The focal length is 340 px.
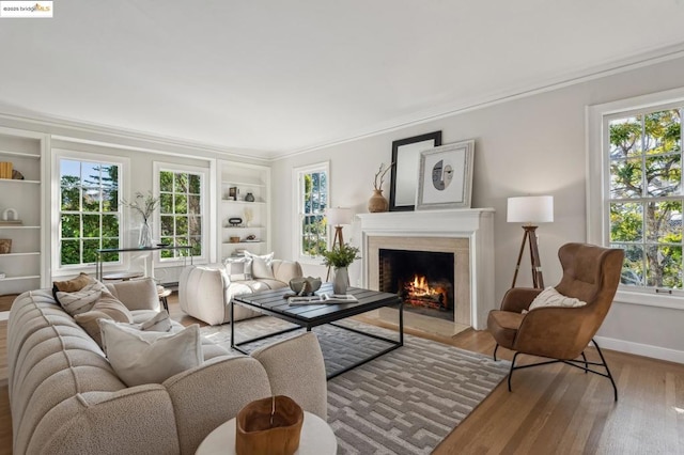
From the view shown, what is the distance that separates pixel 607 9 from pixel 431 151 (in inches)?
84.1

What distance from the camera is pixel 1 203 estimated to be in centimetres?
428

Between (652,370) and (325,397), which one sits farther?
(652,370)

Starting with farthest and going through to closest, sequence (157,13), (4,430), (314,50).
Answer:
(314,50)
(157,13)
(4,430)

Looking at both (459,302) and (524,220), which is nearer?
(524,220)

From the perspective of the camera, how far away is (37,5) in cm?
226

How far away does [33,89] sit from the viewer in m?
3.53

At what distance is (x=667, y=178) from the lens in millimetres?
2941

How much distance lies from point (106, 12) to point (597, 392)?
4251mm

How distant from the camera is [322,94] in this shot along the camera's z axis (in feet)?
12.5

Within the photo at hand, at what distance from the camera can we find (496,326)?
2559mm

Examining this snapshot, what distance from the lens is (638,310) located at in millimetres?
2988

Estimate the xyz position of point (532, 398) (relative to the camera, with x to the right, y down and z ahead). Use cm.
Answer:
(126, 114, 224)

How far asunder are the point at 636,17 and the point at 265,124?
4.00 meters

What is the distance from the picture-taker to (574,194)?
3277mm

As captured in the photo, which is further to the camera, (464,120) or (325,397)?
(464,120)

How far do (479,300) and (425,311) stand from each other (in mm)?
920

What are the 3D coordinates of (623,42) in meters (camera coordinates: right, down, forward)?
(2.30, -1.52, 2.76)

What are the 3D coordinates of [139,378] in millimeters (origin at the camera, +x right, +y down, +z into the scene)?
(-701, 523, 1169)

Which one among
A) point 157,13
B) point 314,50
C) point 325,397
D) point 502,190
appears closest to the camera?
point 325,397

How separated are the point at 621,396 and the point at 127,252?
19.6 ft

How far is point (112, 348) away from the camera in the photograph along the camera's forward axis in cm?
128

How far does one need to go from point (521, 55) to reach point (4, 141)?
19.9 ft
